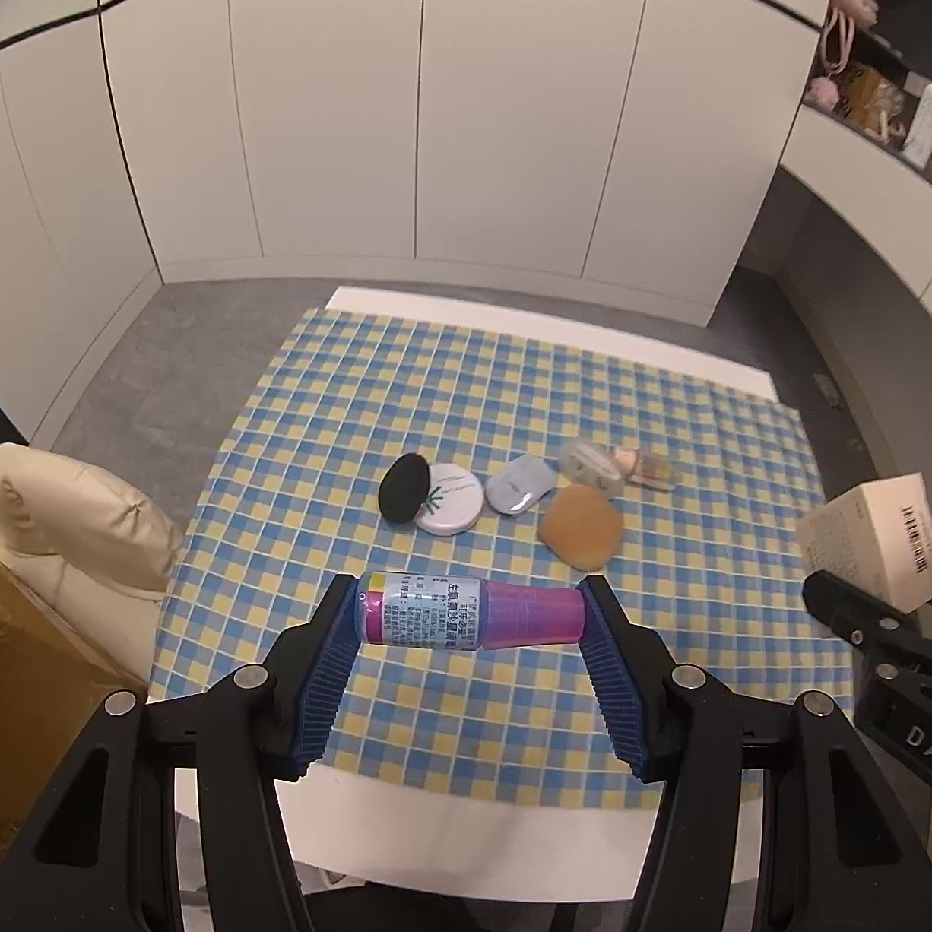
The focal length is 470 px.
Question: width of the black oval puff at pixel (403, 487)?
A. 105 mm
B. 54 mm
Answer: B

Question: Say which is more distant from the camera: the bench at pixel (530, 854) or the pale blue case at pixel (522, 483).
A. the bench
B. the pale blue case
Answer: B

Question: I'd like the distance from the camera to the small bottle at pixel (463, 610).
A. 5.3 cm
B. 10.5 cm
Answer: B

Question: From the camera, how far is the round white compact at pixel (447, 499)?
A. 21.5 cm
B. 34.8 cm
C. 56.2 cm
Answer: B

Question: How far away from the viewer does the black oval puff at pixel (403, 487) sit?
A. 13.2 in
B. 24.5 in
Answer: A

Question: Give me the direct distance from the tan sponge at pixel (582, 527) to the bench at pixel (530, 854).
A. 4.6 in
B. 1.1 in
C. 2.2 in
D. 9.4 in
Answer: D

